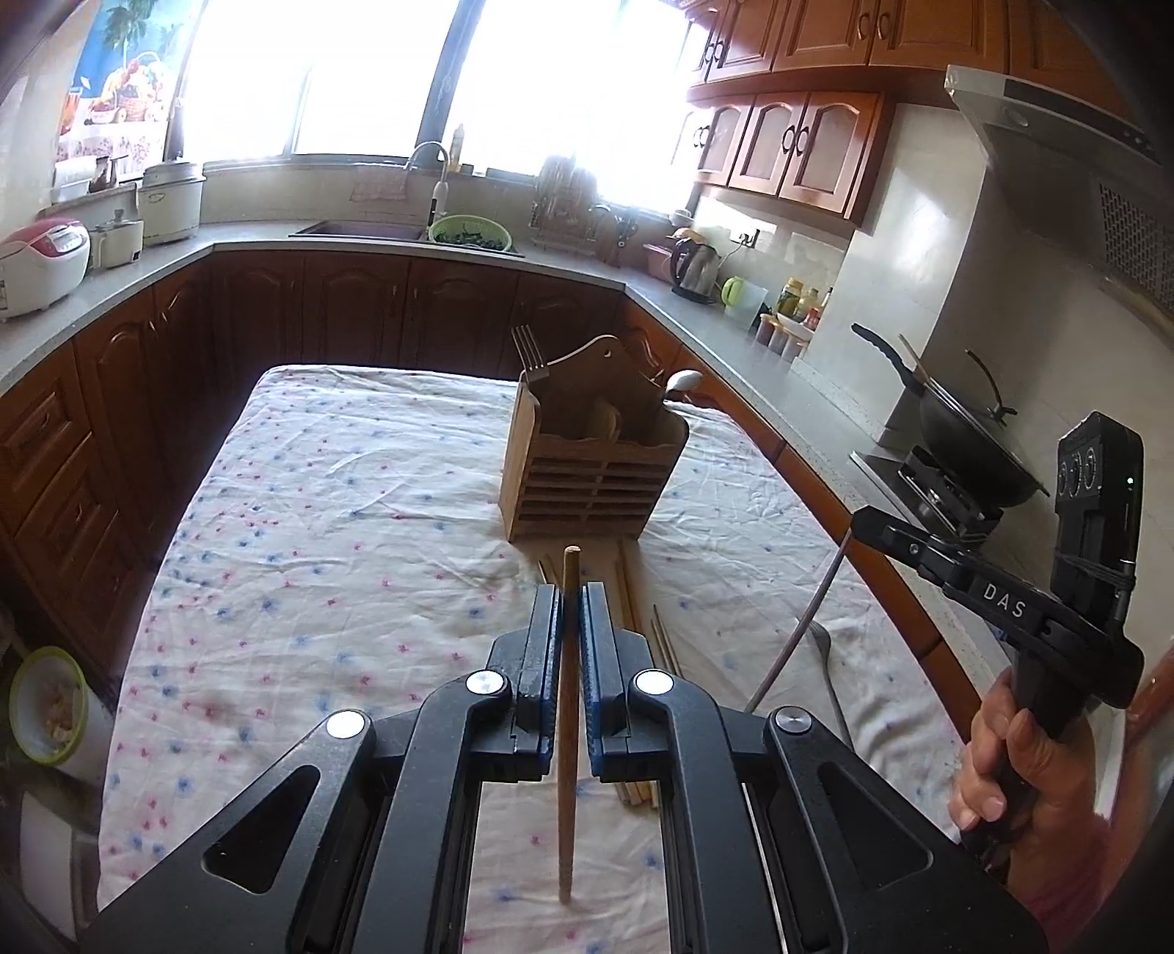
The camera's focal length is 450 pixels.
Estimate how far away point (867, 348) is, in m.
0.875
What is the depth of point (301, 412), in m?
0.492
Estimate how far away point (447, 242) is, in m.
1.464
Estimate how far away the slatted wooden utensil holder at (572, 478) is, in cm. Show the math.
Physical size ≈ 18.5 cm
Edge pixels: (589, 342), (596, 535)
Apparent size = √((596 - 589)² + (535 - 342)²) = 193 px
Depth = focal length · physical size / apparent size = 450 · 18.5 / 193 = 43.1 cm
